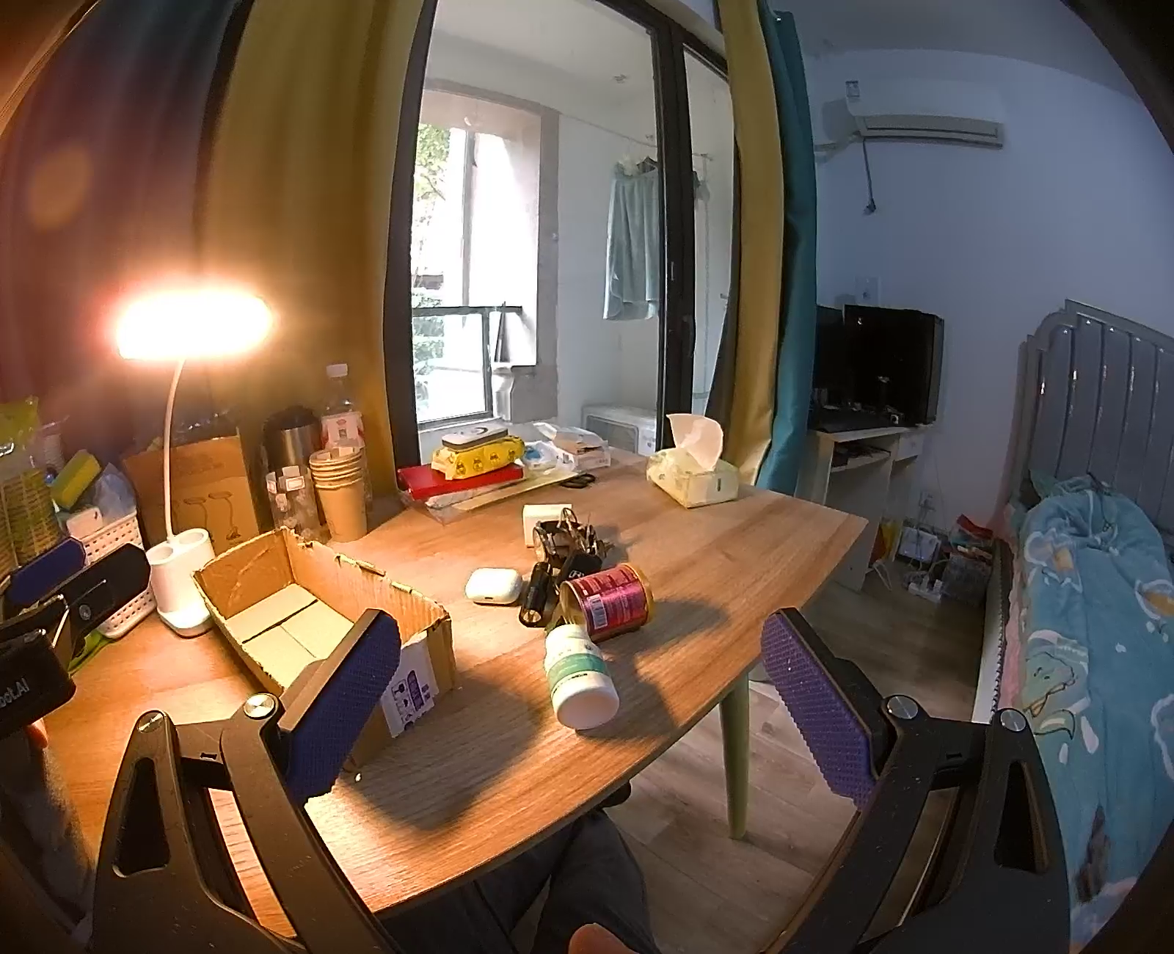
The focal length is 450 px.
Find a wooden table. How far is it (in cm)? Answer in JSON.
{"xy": [734, 557], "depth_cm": 48.3}
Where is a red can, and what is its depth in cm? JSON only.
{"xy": [608, 596], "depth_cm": 34.3}
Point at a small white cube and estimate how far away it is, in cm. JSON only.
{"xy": [545, 514], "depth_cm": 50.6}
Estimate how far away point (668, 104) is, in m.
1.003
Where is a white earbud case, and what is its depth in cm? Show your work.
Pixel: (493, 585)
Endpoints: (464, 587), (522, 587)
Apparent size = 522 - 464 = 58 px
Actual size: about 5.6 cm
Depth = focal length * actual size / apparent size = 450 * 5.6 / 58 = 43.4 cm
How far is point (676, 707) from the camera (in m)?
0.284
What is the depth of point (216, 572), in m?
0.328
